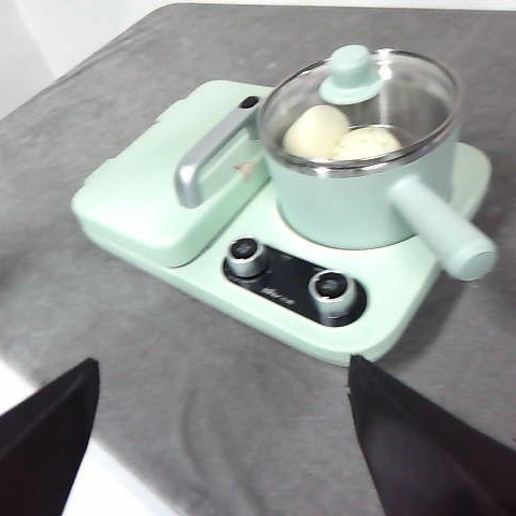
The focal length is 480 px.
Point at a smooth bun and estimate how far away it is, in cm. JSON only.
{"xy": [316, 130], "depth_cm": 42.5}
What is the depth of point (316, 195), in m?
0.379
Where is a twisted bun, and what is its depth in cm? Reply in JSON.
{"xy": [367, 141], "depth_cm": 39.7}
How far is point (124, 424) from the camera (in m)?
0.419
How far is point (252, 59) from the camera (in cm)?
80.6
